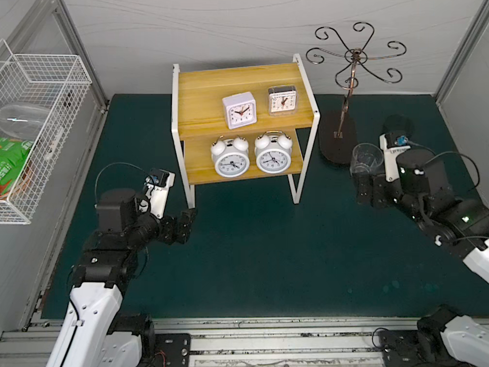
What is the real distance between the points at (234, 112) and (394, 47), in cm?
47.4
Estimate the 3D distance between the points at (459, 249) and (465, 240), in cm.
2.2
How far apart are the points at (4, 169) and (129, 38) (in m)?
0.610
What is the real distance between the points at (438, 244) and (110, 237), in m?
0.519
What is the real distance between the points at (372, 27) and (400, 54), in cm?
11.3
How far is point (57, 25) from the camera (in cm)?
99.8
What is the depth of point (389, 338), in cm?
76.4
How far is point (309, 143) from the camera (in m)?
0.774
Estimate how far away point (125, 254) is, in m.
0.566
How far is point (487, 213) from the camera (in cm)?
51.9
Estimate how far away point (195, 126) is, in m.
0.721
